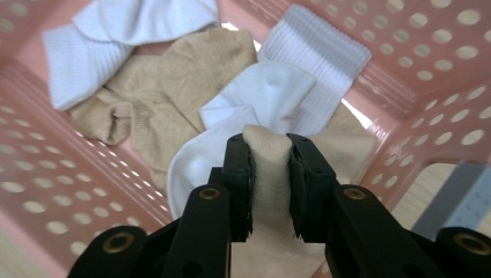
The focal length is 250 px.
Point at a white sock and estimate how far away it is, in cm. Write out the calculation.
Pixel: (86, 60)
Edges: (49, 69), (124, 60)
Span in the image = √((124 - 49)² + (69 - 60)²) = 76 px
Actual span ≈ 5.6 cm
Depth = focal length × actual span / span in the image = 250 × 5.6 / 76 = 18.4 cm
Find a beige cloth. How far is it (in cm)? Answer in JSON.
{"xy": [148, 101], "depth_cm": 18.0}
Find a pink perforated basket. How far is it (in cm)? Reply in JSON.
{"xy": [77, 189], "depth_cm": 15.1}
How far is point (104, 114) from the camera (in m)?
0.177
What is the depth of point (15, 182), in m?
0.124
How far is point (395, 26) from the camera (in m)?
0.148
